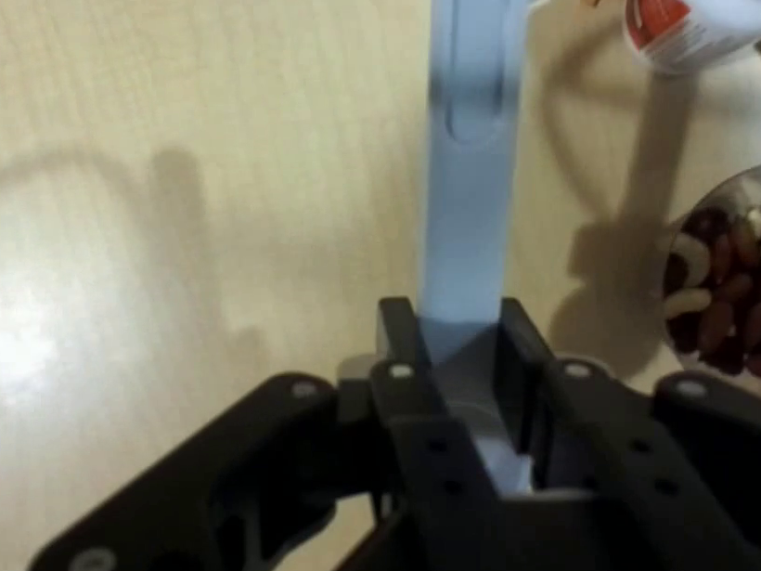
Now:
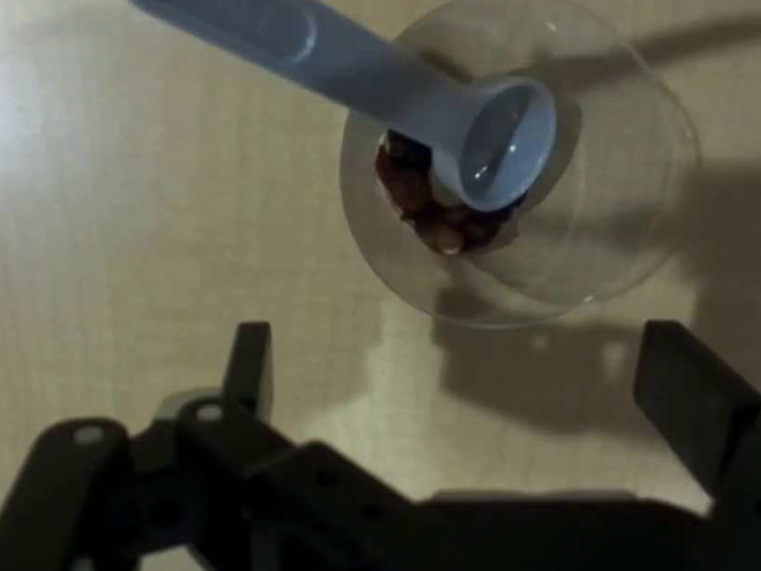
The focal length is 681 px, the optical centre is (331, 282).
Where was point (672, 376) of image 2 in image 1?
on the gripper
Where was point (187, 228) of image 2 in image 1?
out of view
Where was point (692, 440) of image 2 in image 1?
on the gripper
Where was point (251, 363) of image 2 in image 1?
on the gripper
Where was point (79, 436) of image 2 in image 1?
on the gripper
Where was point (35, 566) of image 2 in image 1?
on the gripper
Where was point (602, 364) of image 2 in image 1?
out of view
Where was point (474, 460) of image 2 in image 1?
out of view
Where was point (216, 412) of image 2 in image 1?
on the gripper
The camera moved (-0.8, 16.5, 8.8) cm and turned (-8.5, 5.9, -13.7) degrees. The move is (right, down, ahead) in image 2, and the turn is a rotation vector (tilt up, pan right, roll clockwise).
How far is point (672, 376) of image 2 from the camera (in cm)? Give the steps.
Same point in image 1: it moves with the camera, so can't triangulate
Depth by eye: about 14.5 cm
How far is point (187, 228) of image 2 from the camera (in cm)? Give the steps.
Same point in image 1: out of view, so can't triangulate
Depth by eye: about 24.9 cm
